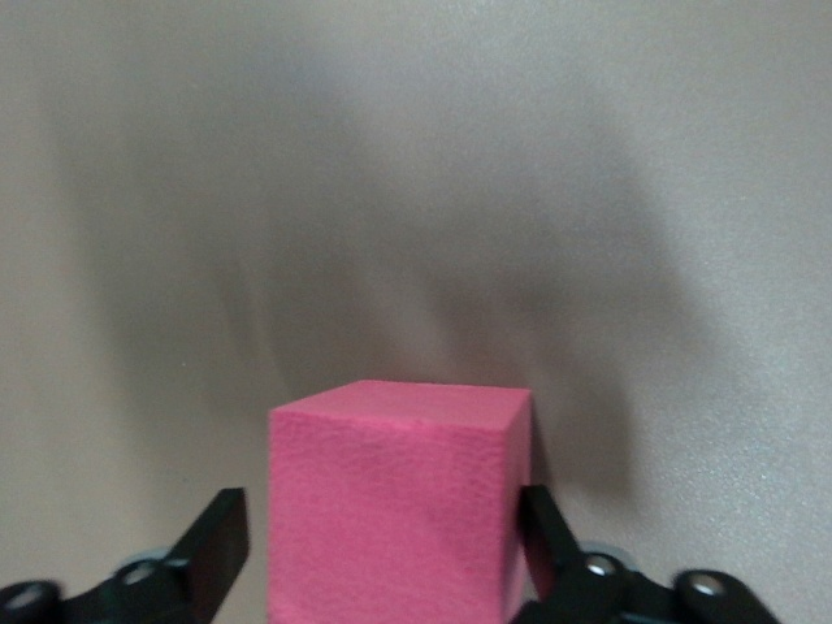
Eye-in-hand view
Is the pink block less than 1 in from where the fingers end? Answer yes or no.

no

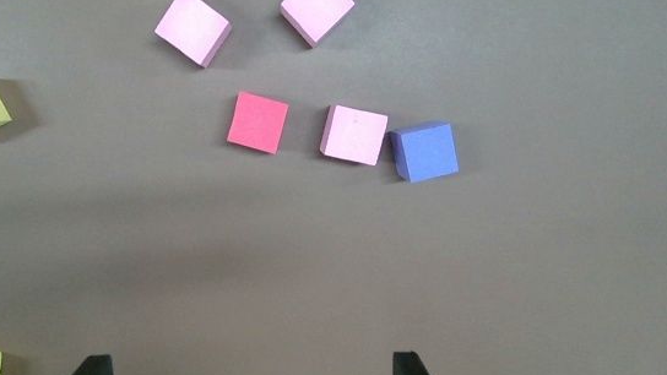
Is the pink block at (260,117) less than 20 in from where the fingers end? Answer yes or no.

yes

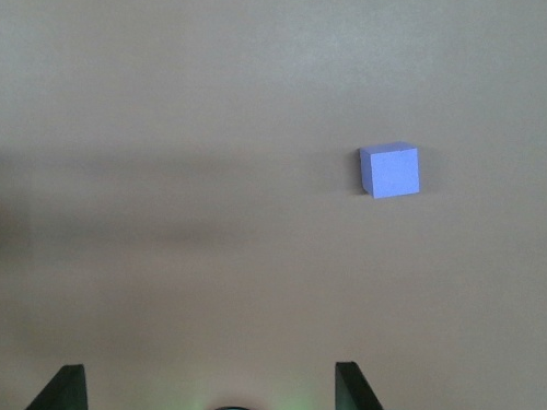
Is the blue cube at (388,164) less than 9.3 in from where the fingers end? Answer yes or no.

no

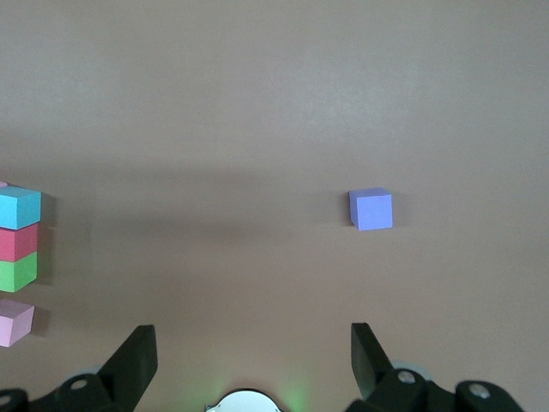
Is the blue cube at (371,203) less than 30 in from where the fingers end? Answer yes or no.

yes

